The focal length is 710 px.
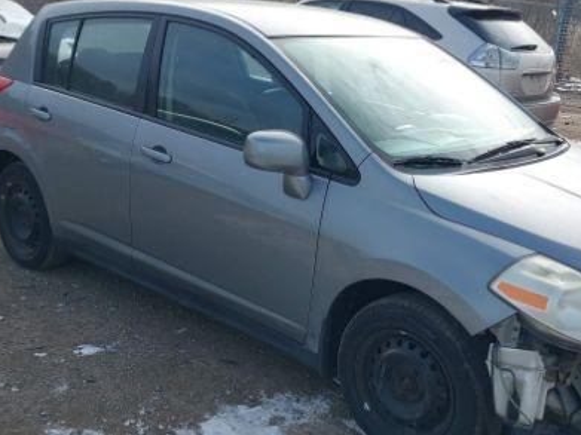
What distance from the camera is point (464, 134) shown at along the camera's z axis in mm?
3306

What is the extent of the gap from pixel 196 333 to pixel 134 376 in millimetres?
522

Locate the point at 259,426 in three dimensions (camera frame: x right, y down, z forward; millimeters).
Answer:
(-136, 933, 3184)

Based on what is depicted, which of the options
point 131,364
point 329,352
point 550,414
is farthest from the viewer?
point 131,364

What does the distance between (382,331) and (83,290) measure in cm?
243

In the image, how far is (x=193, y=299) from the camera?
3.70 metres

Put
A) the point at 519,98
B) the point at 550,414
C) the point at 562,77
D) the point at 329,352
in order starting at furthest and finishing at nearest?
the point at 562,77 → the point at 519,98 → the point at 329,352 → the point at 550,414

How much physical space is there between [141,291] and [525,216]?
2.71m

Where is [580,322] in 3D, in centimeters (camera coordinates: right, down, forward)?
(101, 37, 239)

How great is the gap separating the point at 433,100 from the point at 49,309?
8.39 ft

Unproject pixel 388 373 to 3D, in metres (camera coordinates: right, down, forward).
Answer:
(0.40, 0.64, 2.89)

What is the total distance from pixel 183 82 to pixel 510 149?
165 cm

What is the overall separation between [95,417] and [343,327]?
1.18 meters

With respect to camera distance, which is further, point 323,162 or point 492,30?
point 492,30

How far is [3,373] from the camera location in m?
3.65

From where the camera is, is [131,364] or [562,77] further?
[562,77]

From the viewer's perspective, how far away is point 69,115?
4.19m

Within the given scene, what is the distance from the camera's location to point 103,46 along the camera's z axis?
4.14m

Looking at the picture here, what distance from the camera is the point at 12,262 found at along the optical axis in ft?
16.6

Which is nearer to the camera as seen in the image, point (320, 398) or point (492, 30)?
point (320, 398)

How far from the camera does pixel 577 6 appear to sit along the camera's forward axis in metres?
18.4

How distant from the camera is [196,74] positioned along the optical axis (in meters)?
3.60

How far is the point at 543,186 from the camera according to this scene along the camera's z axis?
2.92m
